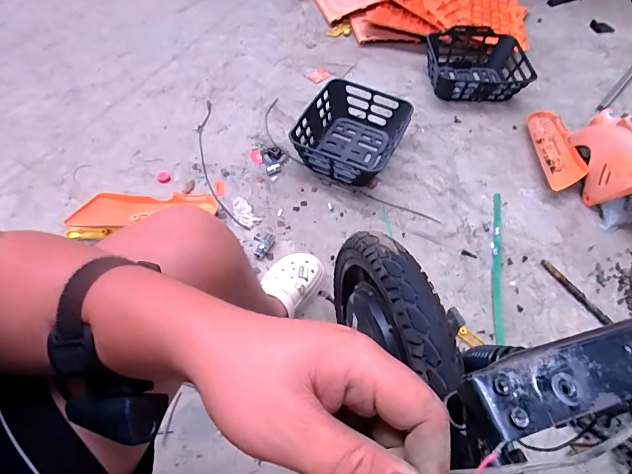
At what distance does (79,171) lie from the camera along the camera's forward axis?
3.485 ft

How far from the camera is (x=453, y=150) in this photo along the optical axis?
1.260 meters

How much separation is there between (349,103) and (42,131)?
925mm

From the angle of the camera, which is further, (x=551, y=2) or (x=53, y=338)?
(x=551, y=2)

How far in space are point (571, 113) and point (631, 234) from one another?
598 mm

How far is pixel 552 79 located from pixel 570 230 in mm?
752

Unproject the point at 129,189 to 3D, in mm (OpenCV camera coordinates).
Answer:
(-502, -128, 1054)

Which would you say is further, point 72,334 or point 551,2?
point 551,2

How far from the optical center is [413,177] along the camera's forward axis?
1.176 m

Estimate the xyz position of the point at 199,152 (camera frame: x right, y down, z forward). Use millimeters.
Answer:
(-341, -247, 1144)

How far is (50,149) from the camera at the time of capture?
1.127m

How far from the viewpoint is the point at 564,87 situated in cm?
151.0

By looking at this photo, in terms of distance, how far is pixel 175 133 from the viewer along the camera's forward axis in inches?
45.88

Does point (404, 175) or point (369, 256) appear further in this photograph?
point (404, 175)

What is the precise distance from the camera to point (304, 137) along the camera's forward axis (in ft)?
3.705

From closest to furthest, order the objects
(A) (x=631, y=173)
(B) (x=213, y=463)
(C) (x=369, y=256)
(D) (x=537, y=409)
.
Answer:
1. (D) (x=537, y=409)
2. (C) (x=369, y=256)
3. (B) (x=213, y=463)
4. (A) (x=631, y=173)

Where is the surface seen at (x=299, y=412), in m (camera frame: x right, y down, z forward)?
(-0.007, 0.073, 0.163)

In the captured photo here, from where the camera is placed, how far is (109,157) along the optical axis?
3.714 feet

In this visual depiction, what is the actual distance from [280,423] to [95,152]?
1193mm

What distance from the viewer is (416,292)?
49.3 cm

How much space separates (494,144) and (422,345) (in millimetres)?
1050

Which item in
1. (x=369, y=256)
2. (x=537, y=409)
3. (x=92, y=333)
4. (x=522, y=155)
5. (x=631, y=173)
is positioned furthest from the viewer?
(x=522, y=155)

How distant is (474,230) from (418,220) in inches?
6.26
